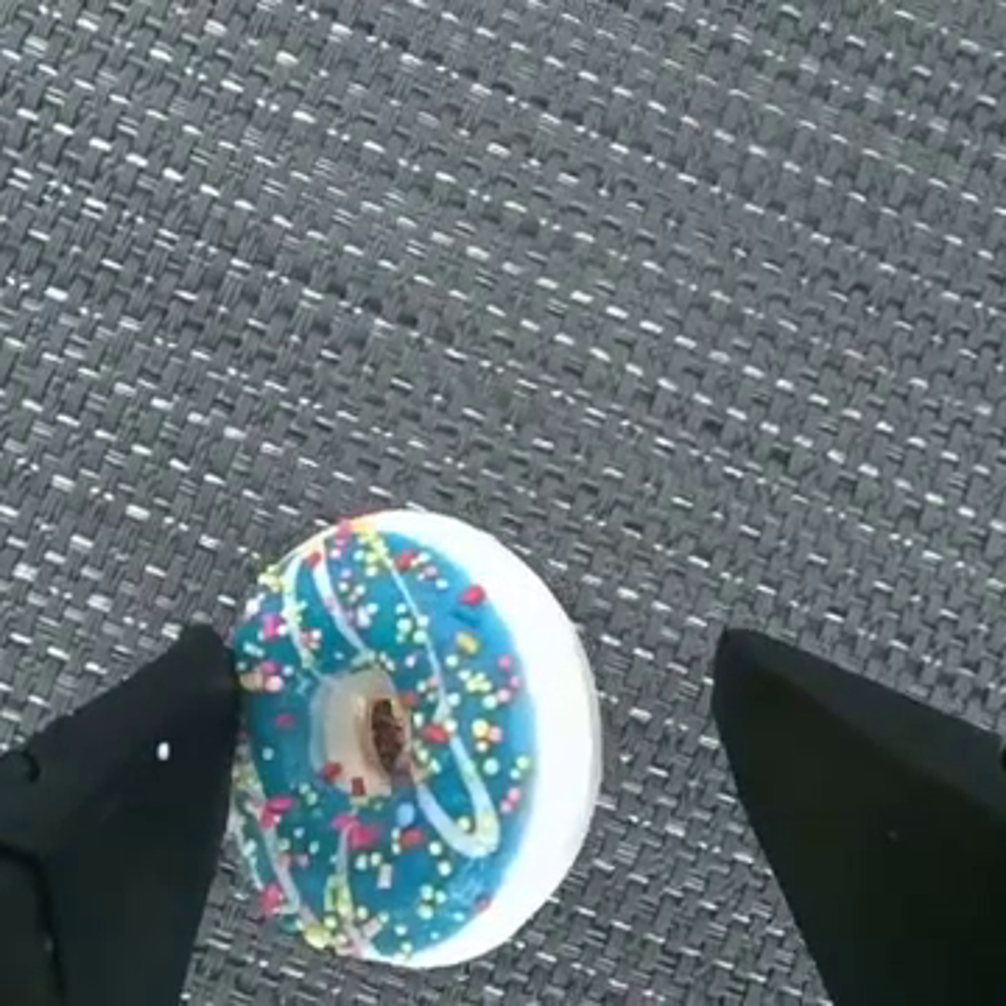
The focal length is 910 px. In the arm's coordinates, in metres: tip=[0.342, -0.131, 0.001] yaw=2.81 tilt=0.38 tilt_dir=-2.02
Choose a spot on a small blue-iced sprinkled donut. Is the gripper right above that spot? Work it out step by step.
Small blue-iced sprinkled donut: at (406, 741)
Where the gripper would land: (479, 665)
Gap right in the picture ≈ -0.009 m
Gap up in the picture ≈ -0.006 m
Picture right, in the arm's axes = (cos(yaw), sin(yaw)) = (cos(2.81), sin(2.81)) = (-0.946, 0.326)
Picture up, in the arm's axes = (-sin(yaw), cos(yaw)) = (-0.326, -0.946)
Move = gap right × picture right + gap up × picture up = -0.009 × (-0.946, 0.326) + (-0.006) × (-0.326, -0.946) = (0.010, 0.003) m
New position = tip + move = (0.342, -0.131) + (0.010, 0.003) = (0.352, -0.128) m
Length of the move = √(0.010² + 0.003²) = 0.010 m
Lined up (within 0.02 m)? 0.010 < 0.02, so yes
